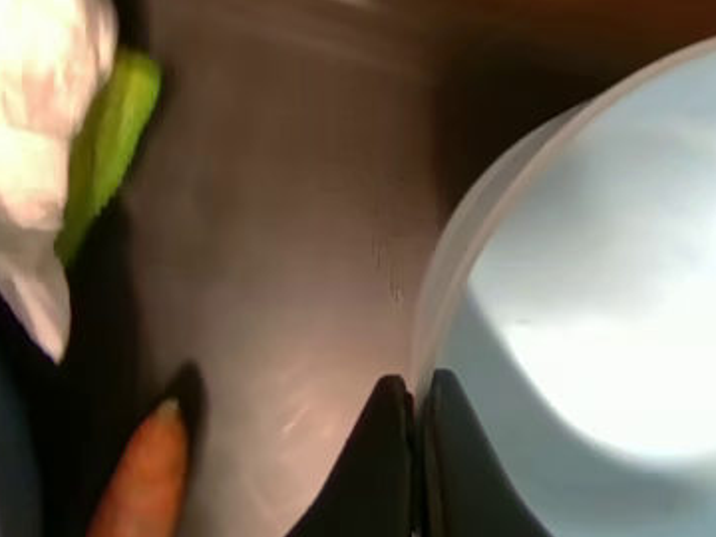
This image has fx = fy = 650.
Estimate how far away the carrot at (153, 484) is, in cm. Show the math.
Physical size ~ 1.7 cm
Edges: (116, 471), (182, 494)
Size in the image = sqrt((182 - 116)**2 + (494 - 471)**2) = 70 px
Distance from the camera = focal length * physical size / size in the image = 650 * 1.7 / 70 = 15.8 cm
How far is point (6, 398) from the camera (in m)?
0.143
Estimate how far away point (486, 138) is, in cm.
16.9
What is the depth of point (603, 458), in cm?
14.2
